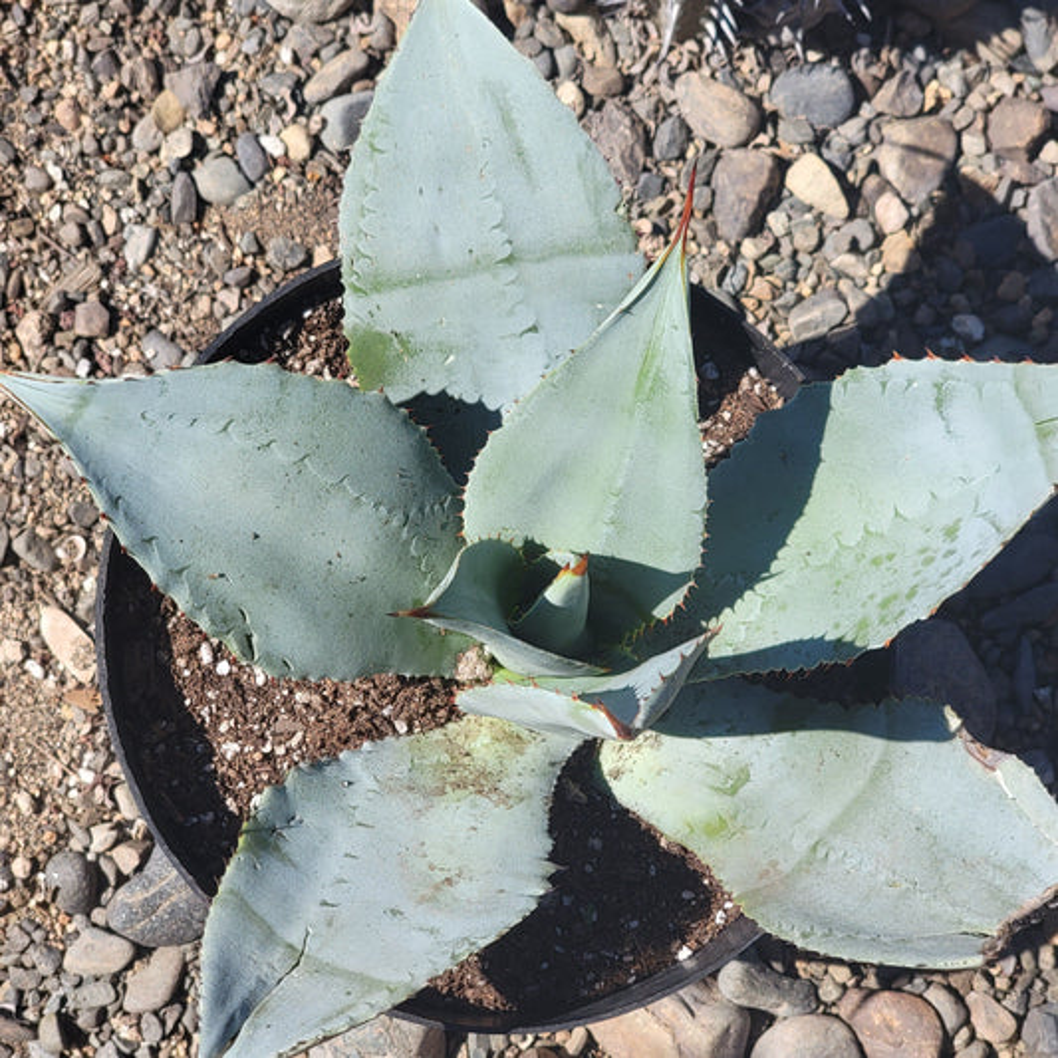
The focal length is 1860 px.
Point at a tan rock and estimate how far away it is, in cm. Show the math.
Location: (717, 110)
Opposite edges: (677, 84), (755, 133)
Span in pixels = √((755 − 677)² + (133 − 84)²) = 92 px
Actual span ≈ 3.9 cm
Depth = focal length × actual span / span in pixels = 1860 × 3.9 / 92 = 78.8 cm
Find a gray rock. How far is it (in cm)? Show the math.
Location: (384, 1041)
Opposite edges: (306, 1053), (443, 1037)
Span in pixels = √((443 − 306)² + (1053 − 1037)²) = 138 px
Actual span ≈ 5.4 cm
Depth = focal length × actual span / span in pixels = 1860 × 5.4 / 138 = 72.8 cm
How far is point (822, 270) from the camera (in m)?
0.789
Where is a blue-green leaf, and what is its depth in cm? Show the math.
Location: (610, 449)
Opposite edges: (578, 552), (681, 227)
Span in pixels = √((681 − 578)² + (552 − 227)²) = 341 px
Actual span ≈ 10.0 cm
Depth = focal length × actual span / span in pixels = 1860 × 10.0 / 341 = 54.5 cm
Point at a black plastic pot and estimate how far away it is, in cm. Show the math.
Location: (143, 703)
Opposite edges: (310, 274), (441, 1025)
Span in pixels = √((441 − 310)² + (1025 − 274)²) = 762 px
Actual span ≈ 27.4 cm
Depth = focal length × actual span / span in pixels = 1860 × 27.4 / 762 = 66.9 cm
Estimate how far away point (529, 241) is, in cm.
57.7
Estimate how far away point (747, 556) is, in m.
0.581
